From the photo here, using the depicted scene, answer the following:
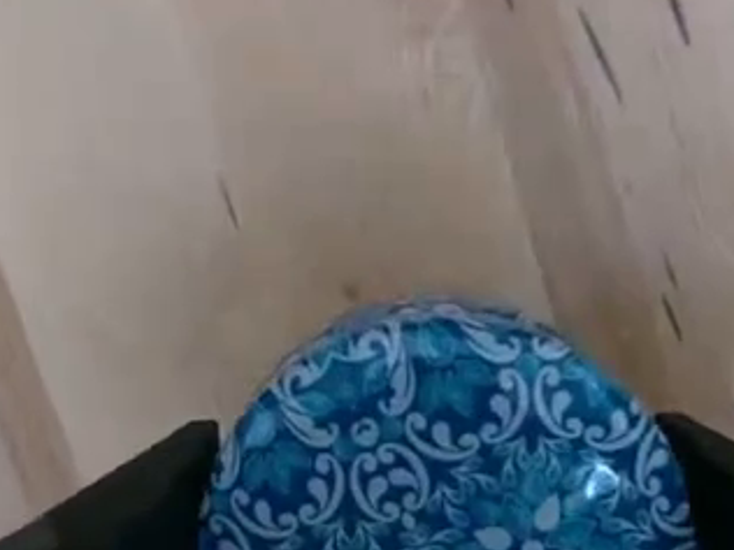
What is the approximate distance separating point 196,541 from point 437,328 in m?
0.037

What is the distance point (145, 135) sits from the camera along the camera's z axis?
0.125 metres

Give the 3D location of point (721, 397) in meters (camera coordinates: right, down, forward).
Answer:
(0.059, 0.020, 0.124)

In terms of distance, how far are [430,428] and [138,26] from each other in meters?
0.083

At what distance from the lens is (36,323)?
5.10 inches

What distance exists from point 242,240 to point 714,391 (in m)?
0.082

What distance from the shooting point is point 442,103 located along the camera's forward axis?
0.122 meters

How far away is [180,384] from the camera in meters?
0.129

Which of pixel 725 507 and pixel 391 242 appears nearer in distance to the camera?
pixel 725 507

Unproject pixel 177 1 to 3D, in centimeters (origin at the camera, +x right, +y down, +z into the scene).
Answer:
(-3.1, -4.4, 12.3)

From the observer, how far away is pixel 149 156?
12.6 centimetres

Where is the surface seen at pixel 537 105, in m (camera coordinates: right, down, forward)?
(0.027, -0.027, 0.121)

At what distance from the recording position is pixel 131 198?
12.7cm

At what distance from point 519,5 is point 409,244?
0.041 m

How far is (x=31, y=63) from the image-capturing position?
126mm

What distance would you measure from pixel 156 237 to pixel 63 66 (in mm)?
32

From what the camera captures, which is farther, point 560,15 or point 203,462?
point 560,15

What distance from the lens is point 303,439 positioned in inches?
3.36

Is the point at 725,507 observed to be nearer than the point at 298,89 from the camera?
Yes

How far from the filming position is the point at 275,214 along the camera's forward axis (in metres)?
0.125

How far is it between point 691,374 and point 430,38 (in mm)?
69
